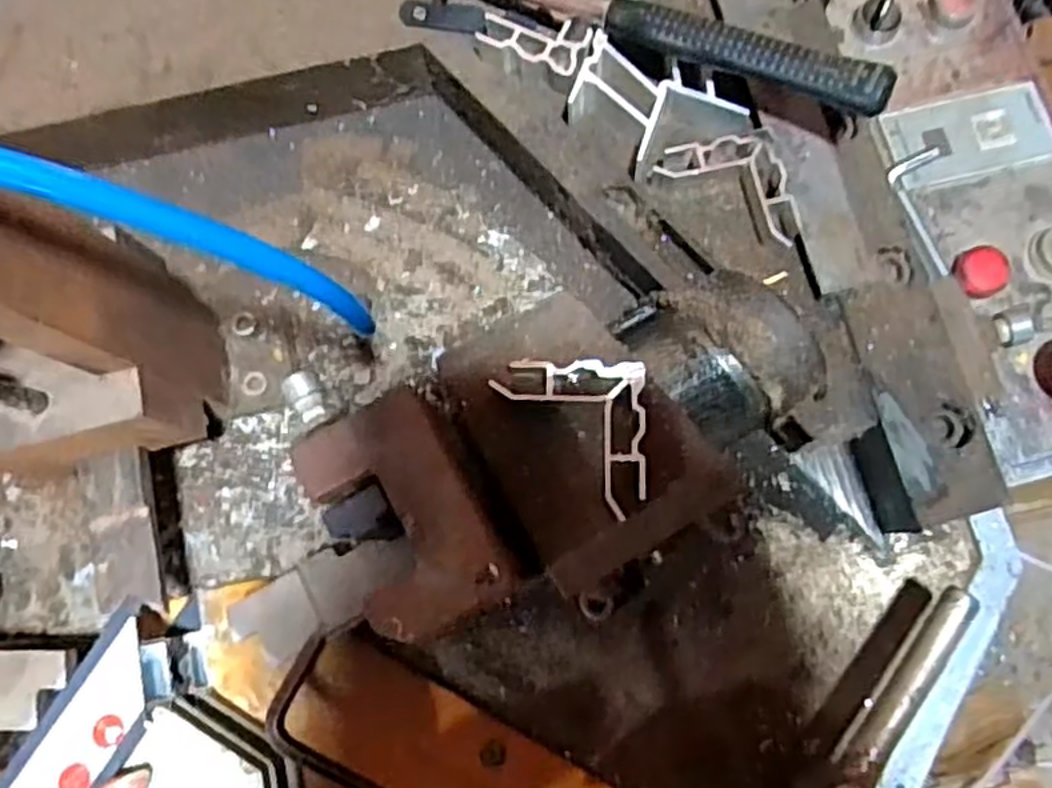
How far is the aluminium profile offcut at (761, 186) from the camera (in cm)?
38.5
